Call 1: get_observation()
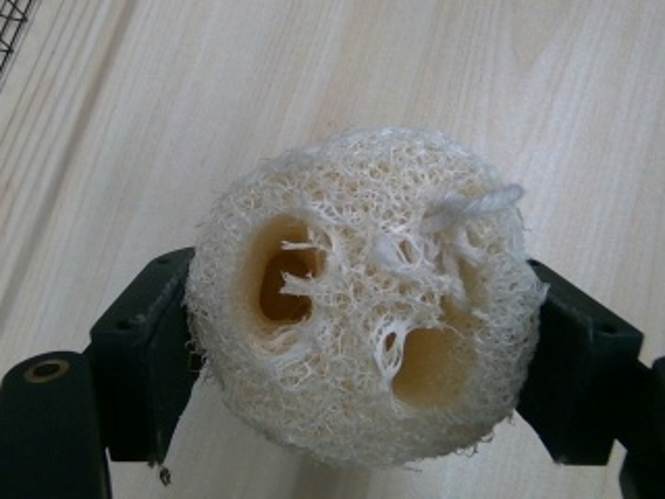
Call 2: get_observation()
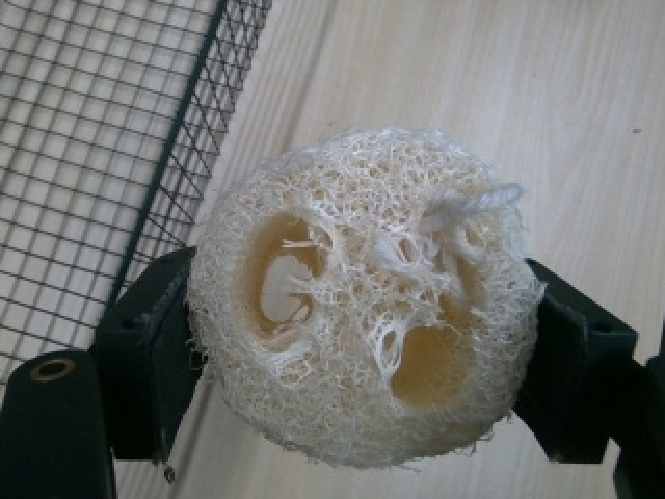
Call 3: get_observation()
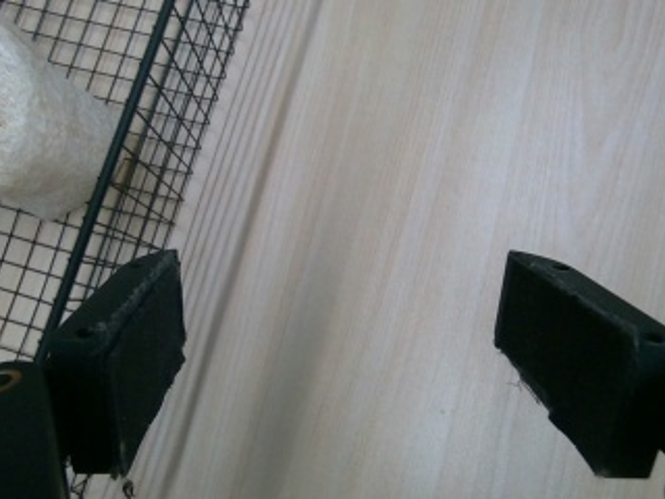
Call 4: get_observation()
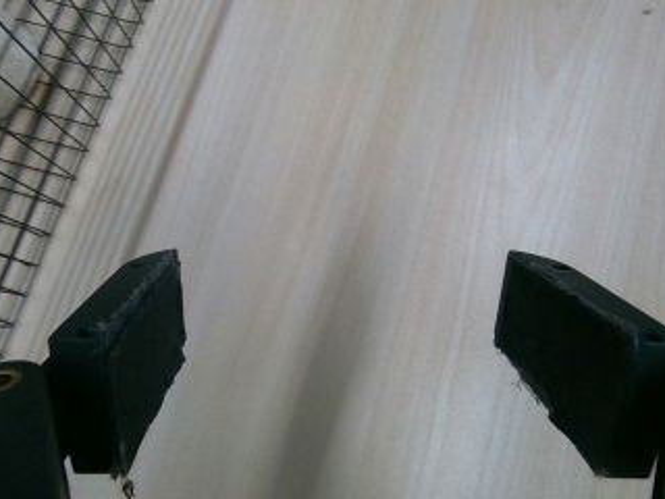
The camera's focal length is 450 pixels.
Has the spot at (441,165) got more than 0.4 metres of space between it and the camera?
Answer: no
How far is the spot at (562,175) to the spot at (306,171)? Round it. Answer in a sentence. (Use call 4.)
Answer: I'd say 0.11 metres.
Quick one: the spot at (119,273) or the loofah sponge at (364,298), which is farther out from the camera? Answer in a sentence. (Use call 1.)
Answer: The farther one is the spot at (119,273).
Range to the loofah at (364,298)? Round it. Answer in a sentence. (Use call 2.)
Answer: It's roughly 0.06 metres from the lens.
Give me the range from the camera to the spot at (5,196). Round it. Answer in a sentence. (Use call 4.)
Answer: The depth is 0.19 metres.
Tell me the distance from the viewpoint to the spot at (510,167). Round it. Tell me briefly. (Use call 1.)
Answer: Estimated at 0.16 metres.
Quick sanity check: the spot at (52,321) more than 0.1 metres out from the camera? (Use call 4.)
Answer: yes
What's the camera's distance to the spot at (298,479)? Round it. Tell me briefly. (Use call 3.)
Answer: Somewhere near 0.20 metres.
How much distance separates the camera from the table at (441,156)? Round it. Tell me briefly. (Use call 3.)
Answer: Approximately 0.22 metres.
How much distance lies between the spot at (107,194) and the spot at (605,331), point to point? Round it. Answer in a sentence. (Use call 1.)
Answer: My estimate is 0.15 metres.
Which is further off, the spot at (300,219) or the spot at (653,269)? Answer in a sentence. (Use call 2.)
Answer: The spot at (653,269) is more distant.
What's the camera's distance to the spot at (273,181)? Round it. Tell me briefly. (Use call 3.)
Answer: About 0.22 metres from the camera.
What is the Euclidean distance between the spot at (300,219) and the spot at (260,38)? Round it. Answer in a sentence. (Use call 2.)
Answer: I'd say 0.22 metres.
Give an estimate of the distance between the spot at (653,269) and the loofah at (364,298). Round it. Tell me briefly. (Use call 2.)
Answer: Around 0.25 metres.
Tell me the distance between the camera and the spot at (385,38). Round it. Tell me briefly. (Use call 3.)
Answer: 0.23 metres or so.
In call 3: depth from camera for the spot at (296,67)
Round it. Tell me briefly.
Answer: 0.23 metres or so.
